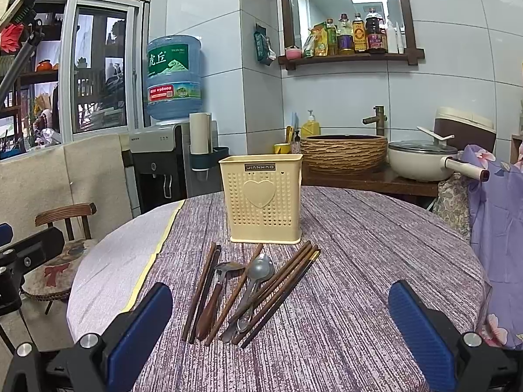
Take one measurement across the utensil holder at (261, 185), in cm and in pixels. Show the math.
Real span ≈ 13.6 cm
Edge pixels: (225, 199), (300, 199)
Span in the image = 300 − 225 = 75 px
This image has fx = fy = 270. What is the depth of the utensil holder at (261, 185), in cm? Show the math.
Distance = focal length × real span ÷ span in the image = 270 × 13.6 ÷ 75 = 49.0 cm
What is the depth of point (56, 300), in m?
0.50
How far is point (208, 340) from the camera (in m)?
0.26
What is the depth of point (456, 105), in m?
1.06
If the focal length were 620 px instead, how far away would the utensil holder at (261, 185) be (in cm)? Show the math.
Distance = focal length × real span ÷ span in the image = 620 × 13.6 ÷ 75 = 112.4 cm
